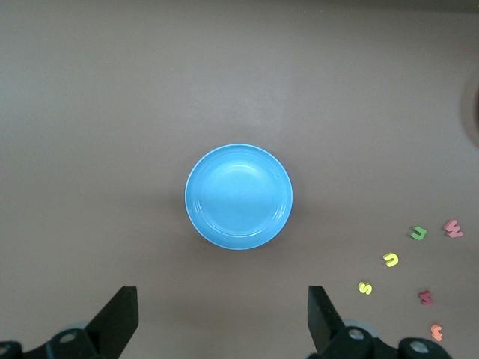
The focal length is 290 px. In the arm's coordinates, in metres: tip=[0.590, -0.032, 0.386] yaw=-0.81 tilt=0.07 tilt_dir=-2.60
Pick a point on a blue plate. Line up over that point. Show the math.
Blue plate: at (238, 192)
Spot straight below the gripper: (239, 184)
Offset right in the picture ≈ -0.002 m
Offset up in the picture ≈ -0.014 m
Picture right, in the arm's axes = (cos(yaw), sin(yaw)) = (cos(-0.81), sin(-0.81)) = (0.689, -0.724)
Picture up, in the arm's axes = (-sin(yaw), cos(yaw)) = (0.724, 0.689)
Move = offset right * picture right + offset up * picture up = -0.002 * (0.689, -0.724) + (-0.014) * (0.724, 0.689) = (-0.012, -0.008) m
New position = tip + move = (0.590, -0.032) + (-0.012, -0.008) = (0.578, -0.040) m
Length of the move = sqrt((-0.012)^2 + (-0.008)^2) = 0.014 m
Lined up before the move (within 0.02 m)? 0.014 < 0.02, so yes
